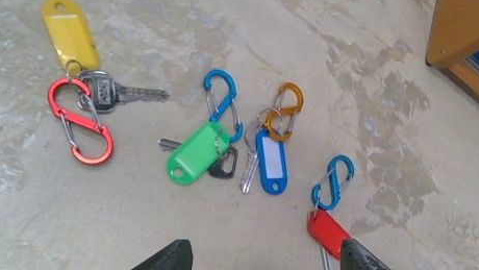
Operator: Which side of the yellow-tagged key located at (70,34), left or right in the camera view, faces away from the green-tagged key located at (200,151)?
[a] left [b] right
Robot: a
Operator: If you push the green-tagged key located at (200,151) sideways from its left side, as seen from the camera, does it move away from the gripper or toward the gripper?
[a] toward the gripper [b] away from the gripper
Robot: a
Operator: If the robot grabbed at the view's centre and missed the yellow-tagged key located at (70,34), which way should the next attempt move, right or left?
[a] left [b] right
Robot: a
